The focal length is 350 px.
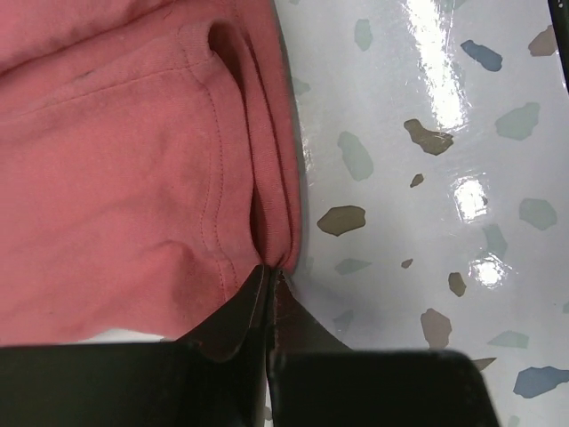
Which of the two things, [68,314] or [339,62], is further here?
[68,314]

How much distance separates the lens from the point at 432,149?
0.441 ft

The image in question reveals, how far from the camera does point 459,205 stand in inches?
5.33

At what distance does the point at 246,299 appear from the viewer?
10.3 cm

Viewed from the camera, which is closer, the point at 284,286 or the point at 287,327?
the point at 287,327

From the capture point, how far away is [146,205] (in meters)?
0.157

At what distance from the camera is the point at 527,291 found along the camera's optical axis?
135mm

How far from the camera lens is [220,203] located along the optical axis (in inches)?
5.81

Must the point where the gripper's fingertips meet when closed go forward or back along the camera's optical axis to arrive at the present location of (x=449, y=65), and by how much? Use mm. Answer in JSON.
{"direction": "back", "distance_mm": 20}

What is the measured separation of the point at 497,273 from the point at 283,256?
87 mm

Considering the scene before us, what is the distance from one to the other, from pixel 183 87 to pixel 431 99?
99 millimetres

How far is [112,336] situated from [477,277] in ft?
0.590

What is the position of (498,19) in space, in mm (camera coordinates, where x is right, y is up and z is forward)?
(74, 70, 122)

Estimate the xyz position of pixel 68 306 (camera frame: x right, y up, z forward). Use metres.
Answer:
(-0.115, -0.047, 0.179)

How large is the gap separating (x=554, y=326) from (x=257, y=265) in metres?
0.119

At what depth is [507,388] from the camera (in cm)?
14.2

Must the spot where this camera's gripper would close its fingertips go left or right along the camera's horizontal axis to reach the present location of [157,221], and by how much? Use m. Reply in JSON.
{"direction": "left", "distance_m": 0.052}

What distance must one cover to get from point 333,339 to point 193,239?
3.71 inches

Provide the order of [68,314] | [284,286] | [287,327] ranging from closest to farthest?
1. [287,327]
2. [284,286]
3. [68,314]

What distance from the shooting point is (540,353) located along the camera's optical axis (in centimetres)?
13.7

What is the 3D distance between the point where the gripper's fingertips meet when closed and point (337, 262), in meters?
0.029

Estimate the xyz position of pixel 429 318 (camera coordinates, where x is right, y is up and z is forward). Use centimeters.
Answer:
(5.9, -4.3, 14.5)

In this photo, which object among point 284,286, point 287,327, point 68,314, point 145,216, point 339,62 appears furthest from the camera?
point 68,314

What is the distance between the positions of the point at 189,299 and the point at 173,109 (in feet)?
0.276

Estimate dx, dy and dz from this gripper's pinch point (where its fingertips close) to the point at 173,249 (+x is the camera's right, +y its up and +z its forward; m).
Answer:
(-0.045, 0.009, 0.009)

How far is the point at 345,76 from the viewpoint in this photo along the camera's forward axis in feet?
0.451

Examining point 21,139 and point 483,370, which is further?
point 21,139
